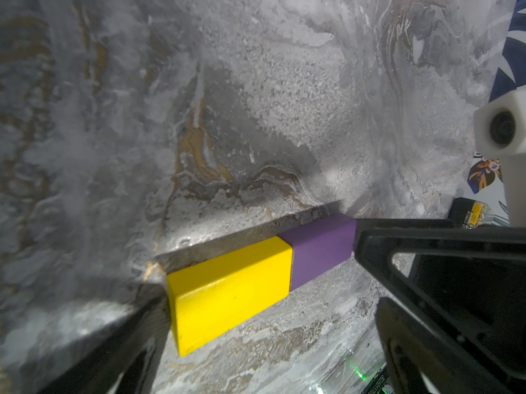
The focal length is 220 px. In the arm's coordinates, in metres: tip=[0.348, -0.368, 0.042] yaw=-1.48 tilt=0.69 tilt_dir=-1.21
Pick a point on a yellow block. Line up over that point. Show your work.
Yellow block: pixel (222, 290)
Going straight down, the gripper lands at: (253, 292)
Error right in the image ≈ -0.015 m
Error up in the image ≈ 0.009 m
Image right, in the arm's axes = (cos(yaw), sin(yaw)) = (cos(-1.48), sin(-1.48)) = (0.091, -0.996)
Image up, in the arm's axes = (-sin(yaw), cos(yaw)) = (0.996, 0.091)
Move = error right * image right + error up * image up = -0.015 * (0.091, -0.996) + 0.009 * (0.996, 0.091) = (0.008, 0.016) m
New position = tip + move = (0.348, -0.368) + (0.008, 0.016) = (0.356, -0.352) m
Distance to move = sqrt(0.008^2 + 0.016^2) = 0.018 m
Already lined up (within 0.02 m)? 0.018 < 0.02, so yes
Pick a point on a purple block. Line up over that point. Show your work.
Purple block: pixel (321, 241)
Going straight down, the gripper lands at: (253, 292)
Error right in the image ≈ 0.048 m
Error up in the image ≈ 0.009 m
Image right, in the arm's axes = (cos(yaw), sin(yaw)) = (cos(-1.48), sin(-1.48)) = (0.091, -0.996)
Image up, in the arm's axes = (-sin(yaw), cos(yaw)) = (0.996, 0.091)
Move = error right * image right + error up * image up = 0.048 * (0.091, -0.996) + 0.009 * (0.996, 0.091) = (0.013, -0.047) m
New position = tip + move = (0.348, -0.368) + (0.013, -0.047) = (0.361, -0.415) m
Distance to move = sqrt(0.013^2 + (-0.047)^2) = 0.049 m
Already lined up (within 0.02 m)? 0.049 >= 0.02, so no
